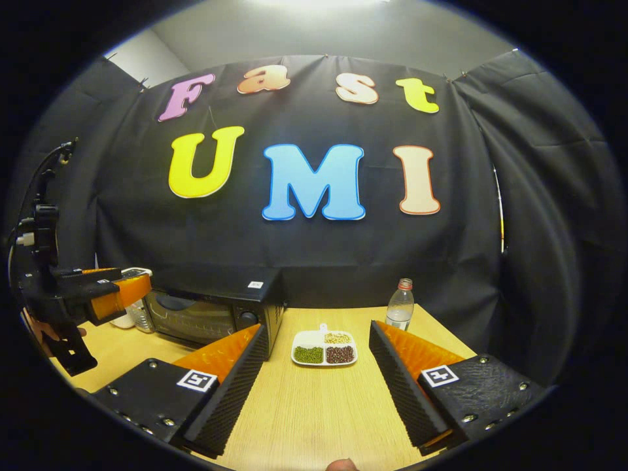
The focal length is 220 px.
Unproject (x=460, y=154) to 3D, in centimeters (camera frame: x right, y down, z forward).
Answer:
(61.0, -38.6, 64.8)

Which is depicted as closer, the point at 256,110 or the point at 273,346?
the point at 273,346

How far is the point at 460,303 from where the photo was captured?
0.65 metres

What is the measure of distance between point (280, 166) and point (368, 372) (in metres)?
0.69

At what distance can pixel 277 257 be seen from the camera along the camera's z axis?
2.156 feet

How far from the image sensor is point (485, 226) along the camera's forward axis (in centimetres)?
63.9

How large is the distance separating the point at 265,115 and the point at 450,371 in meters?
0.83

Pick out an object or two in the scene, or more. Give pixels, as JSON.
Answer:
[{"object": "desk", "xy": [312, 419]}]

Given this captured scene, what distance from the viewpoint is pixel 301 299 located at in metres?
0.68

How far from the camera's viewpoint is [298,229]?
2.138ft

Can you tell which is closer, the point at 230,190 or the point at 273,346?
the point at 273,346

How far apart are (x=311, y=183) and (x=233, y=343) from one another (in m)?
0.59

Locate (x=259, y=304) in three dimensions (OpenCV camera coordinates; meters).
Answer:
(-0.103, 0.147, 0.364)

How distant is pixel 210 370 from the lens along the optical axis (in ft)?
0.23

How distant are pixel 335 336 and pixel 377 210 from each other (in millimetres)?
450

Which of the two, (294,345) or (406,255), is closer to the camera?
(294,345)

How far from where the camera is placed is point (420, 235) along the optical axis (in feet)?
2.16

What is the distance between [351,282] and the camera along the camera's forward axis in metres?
0.67
